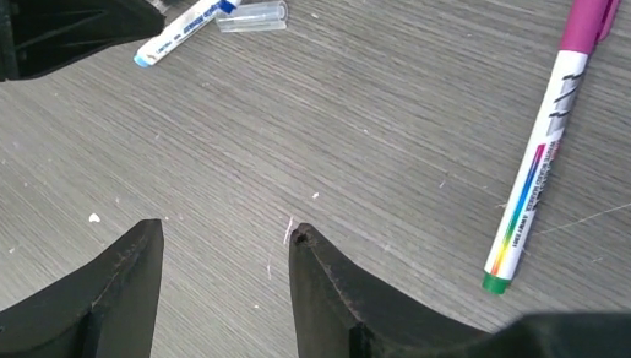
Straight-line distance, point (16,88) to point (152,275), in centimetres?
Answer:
33.7 cm
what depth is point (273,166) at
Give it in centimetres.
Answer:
28.5 cm
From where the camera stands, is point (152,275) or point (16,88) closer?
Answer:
point (152,275)
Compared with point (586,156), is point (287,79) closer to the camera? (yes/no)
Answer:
no
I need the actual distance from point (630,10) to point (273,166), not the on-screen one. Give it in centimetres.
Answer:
16.5 cm
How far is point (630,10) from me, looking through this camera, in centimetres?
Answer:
21.5 cm
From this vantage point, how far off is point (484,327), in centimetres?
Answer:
24.4 cm
